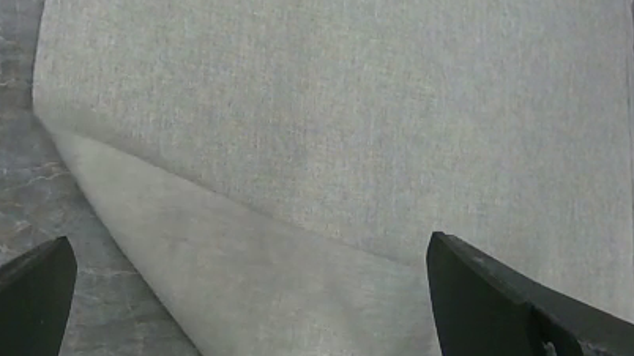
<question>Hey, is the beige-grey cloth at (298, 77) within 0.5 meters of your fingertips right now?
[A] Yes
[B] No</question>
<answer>[A]</answer>
